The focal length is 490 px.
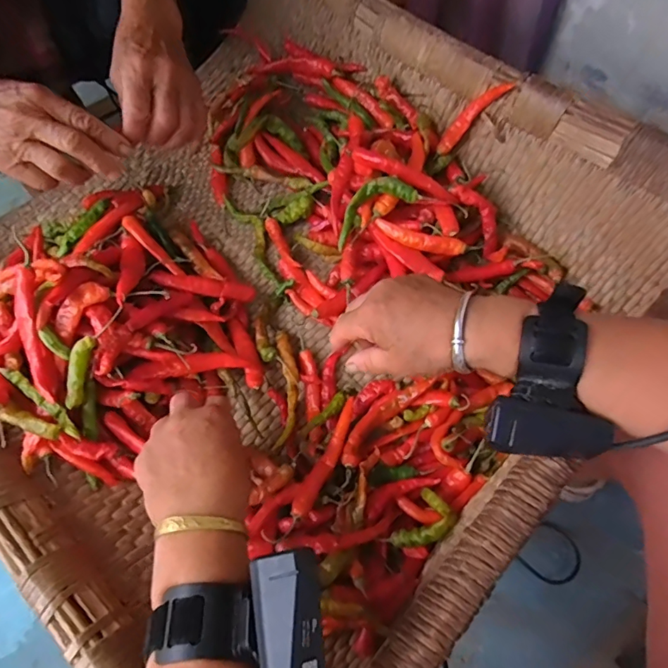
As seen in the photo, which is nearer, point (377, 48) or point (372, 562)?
point (372, 562)

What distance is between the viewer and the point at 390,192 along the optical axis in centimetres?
45.2

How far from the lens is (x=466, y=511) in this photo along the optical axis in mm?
373

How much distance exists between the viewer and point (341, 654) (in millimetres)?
369

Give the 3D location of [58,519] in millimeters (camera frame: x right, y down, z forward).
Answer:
(-208, 140, 366)

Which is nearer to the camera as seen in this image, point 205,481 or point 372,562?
point 205,481

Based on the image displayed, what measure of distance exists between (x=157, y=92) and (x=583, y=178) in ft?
1.290

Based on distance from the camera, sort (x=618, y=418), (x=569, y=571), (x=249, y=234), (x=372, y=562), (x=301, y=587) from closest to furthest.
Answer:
(x=301, y=587) → (x=618, y=418) → (x=372, y=562) → (x=249, y=234) → (x=569, y=571)

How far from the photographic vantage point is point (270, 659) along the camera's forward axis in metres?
0.246

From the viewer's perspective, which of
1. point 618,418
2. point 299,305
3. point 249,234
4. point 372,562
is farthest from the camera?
point 249,234

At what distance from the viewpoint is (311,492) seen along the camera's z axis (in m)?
0.391

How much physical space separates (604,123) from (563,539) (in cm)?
55.3

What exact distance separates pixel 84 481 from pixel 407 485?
26.9cm

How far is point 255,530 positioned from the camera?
1.245ft

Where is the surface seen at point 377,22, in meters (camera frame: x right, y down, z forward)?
(0.047, -0.340, 0.532)

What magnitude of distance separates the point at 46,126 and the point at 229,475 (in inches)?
12.49

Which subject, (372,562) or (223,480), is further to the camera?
(372,562)

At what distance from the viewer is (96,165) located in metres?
0.416

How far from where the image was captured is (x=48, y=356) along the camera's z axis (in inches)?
15.74

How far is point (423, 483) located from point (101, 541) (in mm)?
254

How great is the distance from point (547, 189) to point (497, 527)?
0.327 meters

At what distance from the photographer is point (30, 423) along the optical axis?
14.97 inches

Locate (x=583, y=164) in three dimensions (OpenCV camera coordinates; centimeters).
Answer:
(22.8, -15.5, 44.5)
